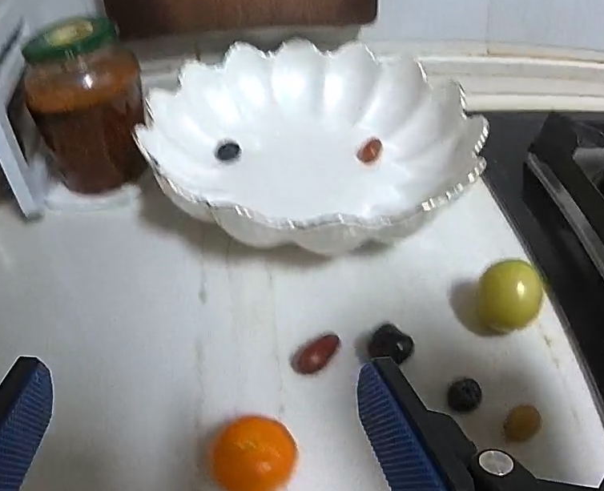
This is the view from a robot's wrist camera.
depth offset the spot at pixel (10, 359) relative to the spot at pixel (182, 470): 4.2 centimetres
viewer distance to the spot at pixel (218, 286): 34.5 centimetres
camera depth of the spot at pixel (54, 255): 36.4 centimetres
